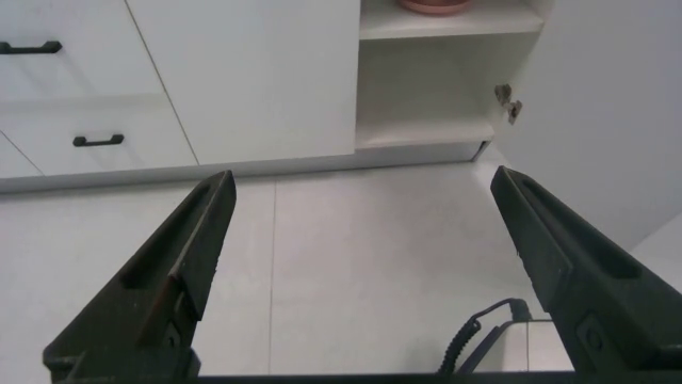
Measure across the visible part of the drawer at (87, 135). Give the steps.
Actual size ≈ 35.7 cm
Edge pixels: (11, 140), (181, 130)
Size in pixels = √((181 - 11)² + (140 - 130)²) = 170 px
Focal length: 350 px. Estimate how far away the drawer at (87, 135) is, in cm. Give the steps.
Distance = focal length × actual size / size in pixels = 350 × 35.7 / 170 = 73.5 cm
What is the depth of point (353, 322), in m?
0.71
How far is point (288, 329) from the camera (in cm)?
70.1
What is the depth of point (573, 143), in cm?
66.1
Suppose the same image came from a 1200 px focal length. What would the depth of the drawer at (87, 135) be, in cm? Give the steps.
Distance = focal length × actual size / size in pixels = 1200 × 35.7 / 170 = 252.0 cm
